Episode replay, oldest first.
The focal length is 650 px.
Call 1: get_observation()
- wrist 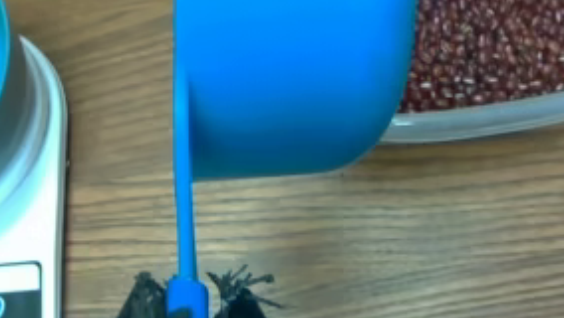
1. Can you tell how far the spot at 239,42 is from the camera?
Close to 9.5 centimetres.
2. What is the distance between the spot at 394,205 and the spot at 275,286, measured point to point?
I get 8.0 centimetres.
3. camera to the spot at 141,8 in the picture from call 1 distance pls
42.6 centimetres.
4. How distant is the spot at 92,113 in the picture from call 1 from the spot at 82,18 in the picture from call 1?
Estimated: 7.4 centimetres.
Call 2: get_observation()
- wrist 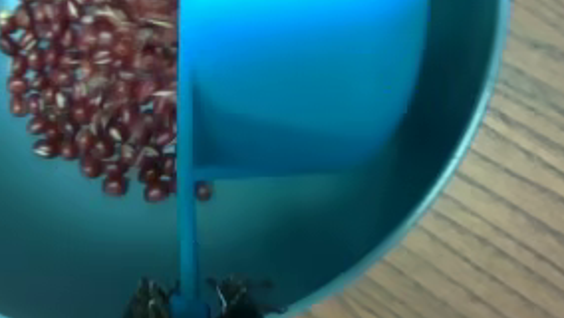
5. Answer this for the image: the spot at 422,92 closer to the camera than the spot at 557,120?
Yes
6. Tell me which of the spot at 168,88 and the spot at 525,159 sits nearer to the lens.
The spot at 168,88 is nearer the lens.
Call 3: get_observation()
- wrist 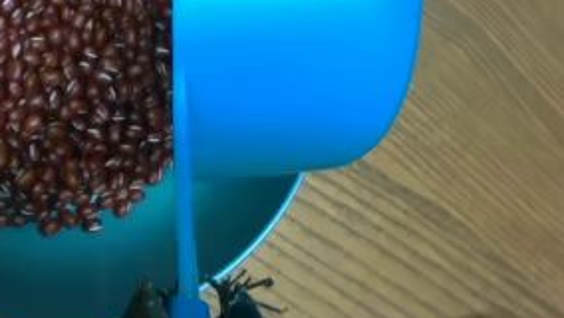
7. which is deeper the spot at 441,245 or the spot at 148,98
Probably the spot at 441,245.
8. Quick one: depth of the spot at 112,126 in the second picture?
20.2 centimetres.
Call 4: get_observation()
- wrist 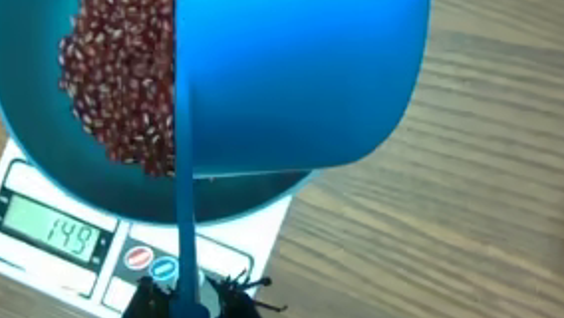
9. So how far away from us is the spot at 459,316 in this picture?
The camera is 37.5 centimetres from the spot at 459,316.
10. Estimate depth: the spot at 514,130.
38.1 centimetres, roughly.
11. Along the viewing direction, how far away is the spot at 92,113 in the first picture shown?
The depth is 40.2 centimetres.
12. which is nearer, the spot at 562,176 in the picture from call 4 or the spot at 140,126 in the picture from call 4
The spot at 140,126 in the picture from call 4.
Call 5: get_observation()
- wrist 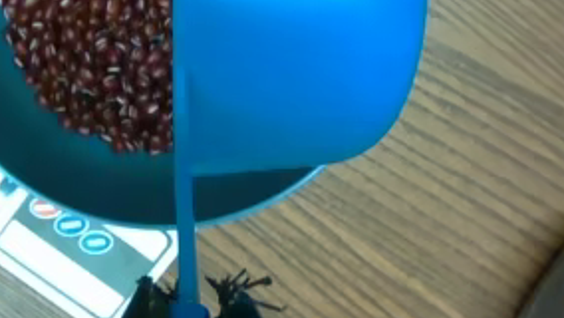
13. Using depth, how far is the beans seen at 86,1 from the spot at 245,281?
I'd say 16.6 centimetres.
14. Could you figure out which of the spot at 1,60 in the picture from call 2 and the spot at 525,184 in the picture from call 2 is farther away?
The spot at 525,184 in the picture from call 2 is more distant.
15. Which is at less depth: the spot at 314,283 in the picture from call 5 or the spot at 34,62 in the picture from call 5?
I'd say the spot at 34,62 in the picture from call 5.
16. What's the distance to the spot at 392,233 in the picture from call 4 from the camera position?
Estimated at 37.4 centimetres.
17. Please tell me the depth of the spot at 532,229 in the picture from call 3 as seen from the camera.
Maybe 38.6 centimetres.
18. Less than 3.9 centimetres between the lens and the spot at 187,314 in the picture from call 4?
No
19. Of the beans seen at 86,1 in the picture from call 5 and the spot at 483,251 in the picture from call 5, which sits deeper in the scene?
The spot at 483,251 in the picture from call 5 is farther.
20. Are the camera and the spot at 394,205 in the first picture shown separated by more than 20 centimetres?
Yes
